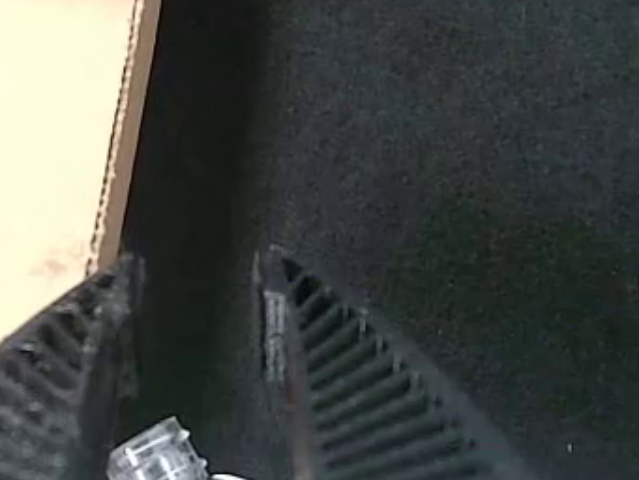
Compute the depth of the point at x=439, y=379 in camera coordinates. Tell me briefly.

Somewhere near 10.9 cm.

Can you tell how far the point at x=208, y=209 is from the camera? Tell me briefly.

Maybe 20.0 cm.

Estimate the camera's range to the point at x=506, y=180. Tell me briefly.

Its depth is about 20.9 cm.

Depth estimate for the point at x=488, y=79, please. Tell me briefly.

It's 21.2 cm away.

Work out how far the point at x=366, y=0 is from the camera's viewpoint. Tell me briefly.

Somewhere near 21.1 cm.

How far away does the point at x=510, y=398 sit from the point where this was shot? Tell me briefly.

Roughly 20.5 cm.

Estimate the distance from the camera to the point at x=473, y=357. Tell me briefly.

That's 20.4 cm.

